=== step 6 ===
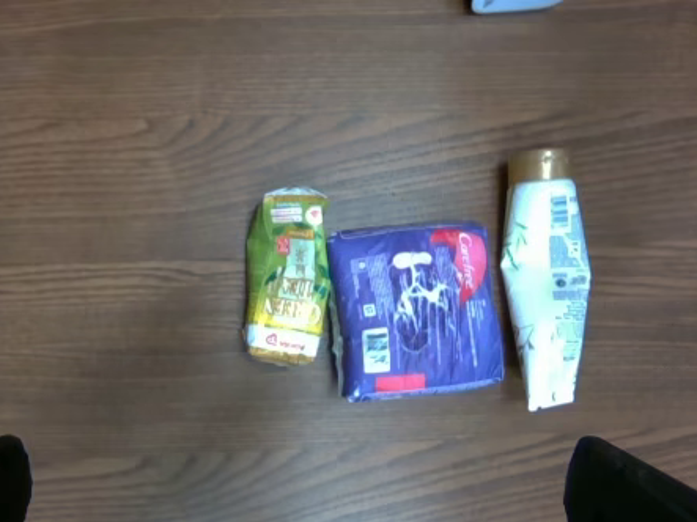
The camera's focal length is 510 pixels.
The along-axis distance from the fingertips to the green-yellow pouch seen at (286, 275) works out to 29.1 centimetres.
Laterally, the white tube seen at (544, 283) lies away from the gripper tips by 20.8 centimetres right.
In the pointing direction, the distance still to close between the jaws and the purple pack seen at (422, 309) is 26.1 centimetres.
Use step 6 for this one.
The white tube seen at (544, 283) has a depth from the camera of 41.2 centimetres.
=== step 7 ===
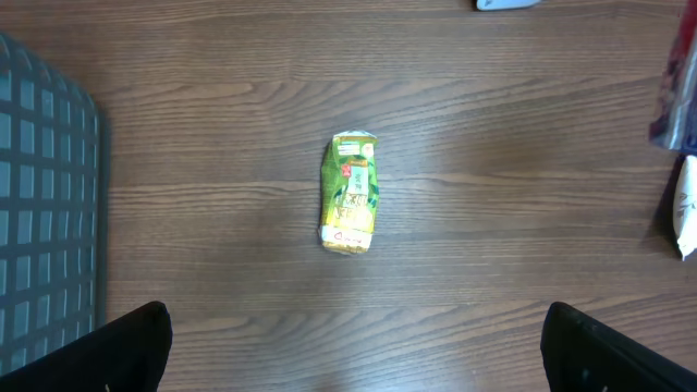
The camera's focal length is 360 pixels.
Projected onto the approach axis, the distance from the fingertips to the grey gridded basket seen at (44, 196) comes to 21.1 centimetres.
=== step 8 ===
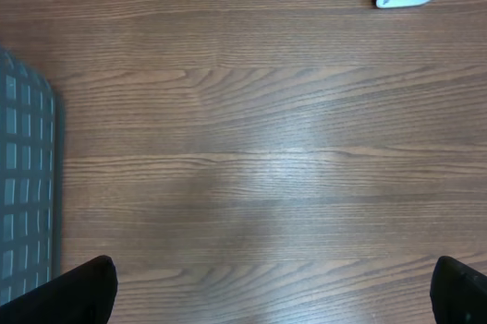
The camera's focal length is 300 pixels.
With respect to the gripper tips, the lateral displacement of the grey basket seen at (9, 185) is 27.5 centimetres left.
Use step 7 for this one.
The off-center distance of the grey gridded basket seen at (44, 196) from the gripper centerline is 27.4 centimetres left.
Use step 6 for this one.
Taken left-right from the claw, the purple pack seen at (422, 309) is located 9.9 centimetres right.
